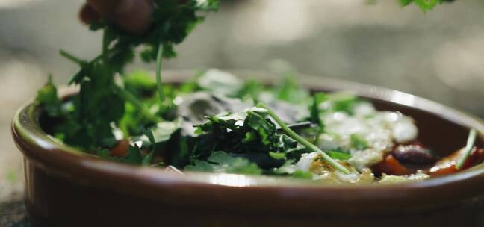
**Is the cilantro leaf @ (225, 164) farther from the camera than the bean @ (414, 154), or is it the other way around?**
bean

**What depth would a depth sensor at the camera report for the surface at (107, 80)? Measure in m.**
0.365

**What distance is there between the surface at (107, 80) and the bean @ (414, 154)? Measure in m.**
0.129

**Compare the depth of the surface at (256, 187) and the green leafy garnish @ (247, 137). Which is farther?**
green leafy garnish @ (247, 137)

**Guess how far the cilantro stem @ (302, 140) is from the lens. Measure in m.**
0.306

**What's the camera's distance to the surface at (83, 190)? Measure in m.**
0.270

